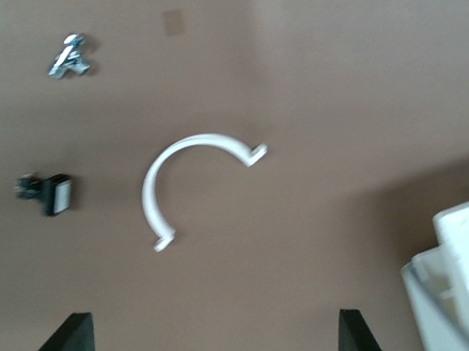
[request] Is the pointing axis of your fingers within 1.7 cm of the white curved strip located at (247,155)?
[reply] no
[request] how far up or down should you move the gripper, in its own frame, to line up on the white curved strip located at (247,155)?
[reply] 3.8 cm up
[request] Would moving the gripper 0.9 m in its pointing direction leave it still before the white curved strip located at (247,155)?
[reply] no
